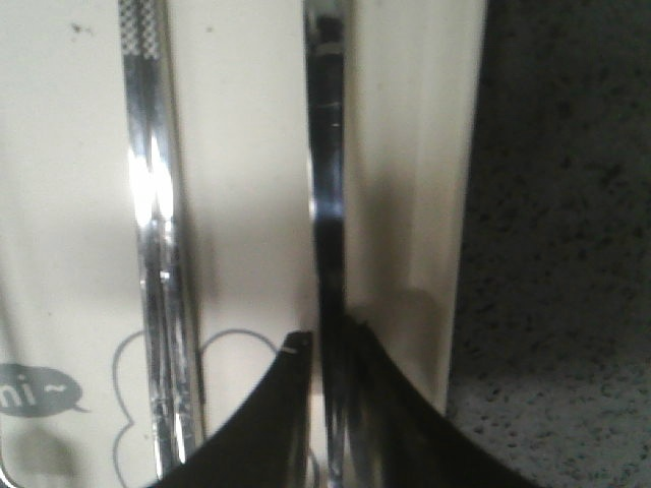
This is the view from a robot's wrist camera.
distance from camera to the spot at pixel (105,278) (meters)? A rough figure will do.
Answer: around 0.13 meters
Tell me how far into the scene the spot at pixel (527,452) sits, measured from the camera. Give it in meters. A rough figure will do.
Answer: around 0.14 meters
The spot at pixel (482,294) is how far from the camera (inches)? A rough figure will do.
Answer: around 5 inches
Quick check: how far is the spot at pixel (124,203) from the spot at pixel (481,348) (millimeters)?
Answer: around 95 millimeters
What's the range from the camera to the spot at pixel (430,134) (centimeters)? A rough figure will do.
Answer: around 11 centimeters
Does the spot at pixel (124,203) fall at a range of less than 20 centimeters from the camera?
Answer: yes
